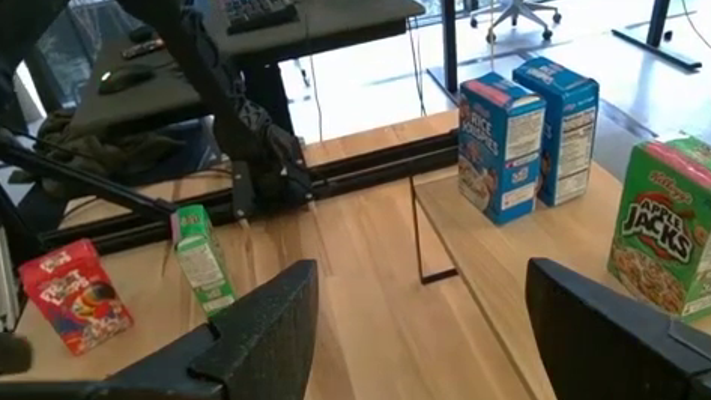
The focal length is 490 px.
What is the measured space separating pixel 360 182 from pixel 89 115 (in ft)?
2.137

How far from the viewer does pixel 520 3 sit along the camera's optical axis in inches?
133.43

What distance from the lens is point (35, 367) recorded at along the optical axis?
60.5cm

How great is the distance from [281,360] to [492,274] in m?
0.359

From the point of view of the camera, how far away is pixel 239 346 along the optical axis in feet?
0.222

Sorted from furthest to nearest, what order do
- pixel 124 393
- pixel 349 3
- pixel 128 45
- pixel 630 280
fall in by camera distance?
pixel 128 45 > pixel 349 3 > pixel 630 280 > pixel 124 393

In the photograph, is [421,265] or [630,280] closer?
[630,280]

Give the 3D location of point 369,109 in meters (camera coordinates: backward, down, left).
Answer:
(-2.846, -0.534, -0.083)

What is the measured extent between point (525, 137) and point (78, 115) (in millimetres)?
1005

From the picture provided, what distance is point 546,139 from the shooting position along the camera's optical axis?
0.431m

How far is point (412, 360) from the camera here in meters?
0.531

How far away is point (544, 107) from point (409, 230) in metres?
0.337

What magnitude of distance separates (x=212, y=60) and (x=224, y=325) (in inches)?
22.54

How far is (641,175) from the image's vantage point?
1.078ft

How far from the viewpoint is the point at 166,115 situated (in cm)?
105.9

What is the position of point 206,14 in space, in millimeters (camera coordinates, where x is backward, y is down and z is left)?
(-1247, -473, 377)

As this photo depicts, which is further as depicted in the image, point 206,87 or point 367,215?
point 367,215

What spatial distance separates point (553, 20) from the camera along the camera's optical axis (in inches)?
140.48

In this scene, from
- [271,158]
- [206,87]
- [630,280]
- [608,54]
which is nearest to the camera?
[630,280]

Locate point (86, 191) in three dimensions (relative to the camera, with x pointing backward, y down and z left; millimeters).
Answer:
(-703, -12, 378)

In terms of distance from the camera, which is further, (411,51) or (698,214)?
(411,51)

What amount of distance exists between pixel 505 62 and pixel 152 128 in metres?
2.686

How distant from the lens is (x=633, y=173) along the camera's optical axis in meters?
0.335
